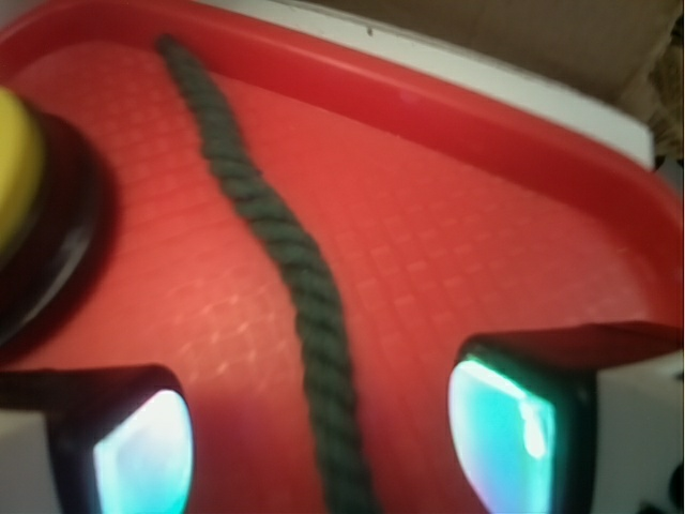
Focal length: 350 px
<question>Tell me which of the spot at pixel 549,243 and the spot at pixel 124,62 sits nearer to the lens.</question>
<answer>spot at pixel 549,243</answer>
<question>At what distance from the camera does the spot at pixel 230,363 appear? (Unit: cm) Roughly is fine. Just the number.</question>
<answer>10</answer>
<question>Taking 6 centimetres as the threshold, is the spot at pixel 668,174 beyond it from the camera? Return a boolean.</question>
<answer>true</answer>
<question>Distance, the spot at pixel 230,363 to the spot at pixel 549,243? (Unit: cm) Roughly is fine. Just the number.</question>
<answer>11</answer>
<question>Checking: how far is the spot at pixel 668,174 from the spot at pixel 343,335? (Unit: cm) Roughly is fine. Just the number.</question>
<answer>16</answer>
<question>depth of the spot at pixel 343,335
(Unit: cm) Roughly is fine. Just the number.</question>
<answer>10</answer>
